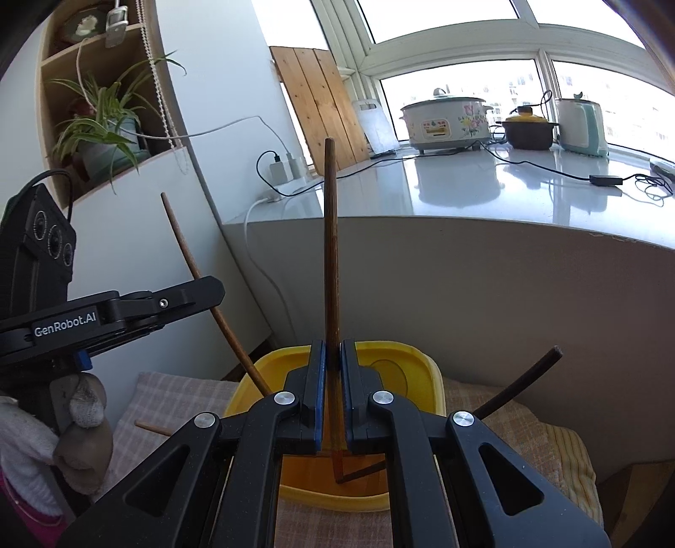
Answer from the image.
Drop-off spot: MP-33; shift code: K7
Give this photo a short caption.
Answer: Gripper handling sticks above a yellow tub
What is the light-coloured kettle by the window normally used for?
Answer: Boiling water
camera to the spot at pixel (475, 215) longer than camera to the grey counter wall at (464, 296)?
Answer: no
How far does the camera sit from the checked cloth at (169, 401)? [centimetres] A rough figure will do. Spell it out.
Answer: thirty-five centimetres
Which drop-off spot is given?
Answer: MP-33
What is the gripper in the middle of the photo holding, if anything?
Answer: A brown wooden stick
